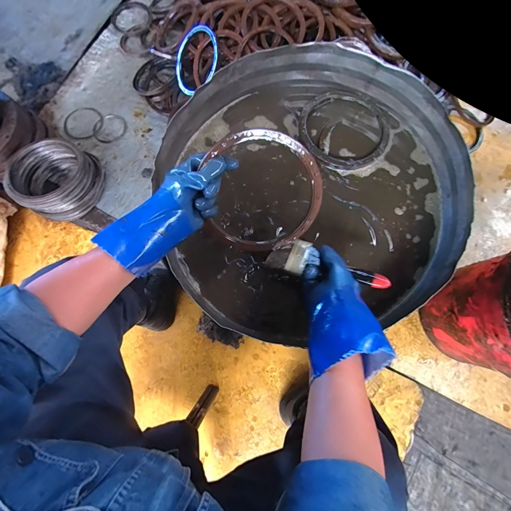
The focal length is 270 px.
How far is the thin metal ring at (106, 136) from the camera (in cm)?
95.6
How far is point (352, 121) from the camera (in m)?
0.570
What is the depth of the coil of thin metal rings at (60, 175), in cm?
82.1
